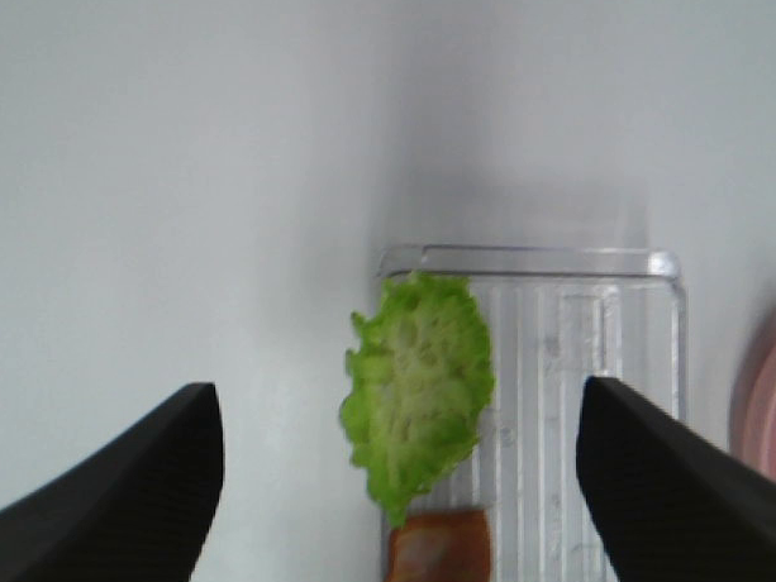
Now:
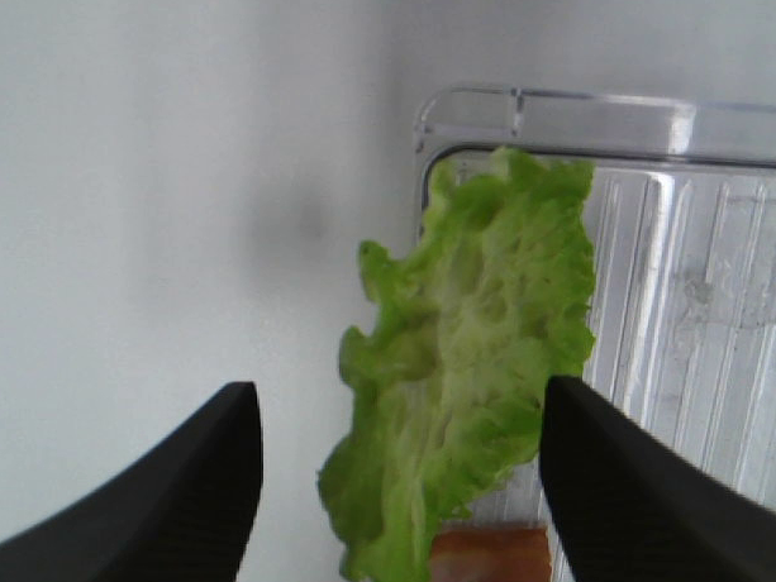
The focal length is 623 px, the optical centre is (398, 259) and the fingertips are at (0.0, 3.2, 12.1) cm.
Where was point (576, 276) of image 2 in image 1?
[479, 344]
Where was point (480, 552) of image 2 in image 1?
[442, 528]
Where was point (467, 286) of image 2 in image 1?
[410, 342]
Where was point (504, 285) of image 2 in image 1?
[433, 345]
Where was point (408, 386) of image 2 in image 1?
[381, 387]
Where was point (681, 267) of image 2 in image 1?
[541, 337]
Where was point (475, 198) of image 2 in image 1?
[405, 293]
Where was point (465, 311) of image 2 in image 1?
[411, 357]
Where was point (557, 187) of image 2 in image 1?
[451, 289]
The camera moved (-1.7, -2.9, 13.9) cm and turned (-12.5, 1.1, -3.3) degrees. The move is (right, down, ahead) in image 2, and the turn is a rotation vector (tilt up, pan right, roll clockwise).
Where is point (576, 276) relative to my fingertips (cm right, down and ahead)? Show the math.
Same point in image 1: (479, 344)
Lens distortion: small
With the camera's turn undone = (479, 344) rotated by (12.5, -1.1, 3.3) degrees = (465, 212)
Disparity in x = 465 - 576 = -111 px
Pixels from centre = 465 - 398 = 67 px
Depth = (focal length * move right - pixels from centre * move ahead) / disparity = (623 * (-1.7) - 67 * 13.9) / (-111) = (-1059.1 - 931.3) / (-111) = -1990.4 / (-111) = 17.9 cm
Right of the camera = (x - centre x) * depth / focal length = (576 - 398) * 17.9 / 623 = 5.1 cm
Down from the camera = (y - centre y) * depth / focal length = (276 - 259) * 17.9 / 623 = 0.5 cm
Offset = (right, down, depth) - fingertips = (5.1, 0.5, 17.9) - (0.0, 3.2, 12.1) = (5.1, -2.7, 5.8) cm
If I closed now, would that point be between the fingertips? no
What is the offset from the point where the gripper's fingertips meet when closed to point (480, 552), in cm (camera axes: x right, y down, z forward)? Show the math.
Same point in image 1: (442, 528)
Lens distortion: small
With the camera's turn undone = (442, 528) rotated by (12.5, -1.1, 3.3) degrees = (417, 380)
Disparity in y = 380 - 552 = -172 px
Pixels from centre = 380 - 259 = 121 px
Depth = (focal length * move down - pixels from centre * move ahead) / disparity = (623 * (-2.9) - 121 * 13.9) / (-172) = (-1806.7 - 1681.9) / (-172) = -3488.6 / (-172) = 20.3 cm
Right of the camera: about 2.6 cm
Down from the camera: about 9.4 cm
Offset = (right, down, depth) - fingertips = (2.6, 9.4, 20.3) - (0.0, 3.2, 12.1) = (2.6, 6.2, 8.2) cm
If I closed now, would that point be between the fingertips? no
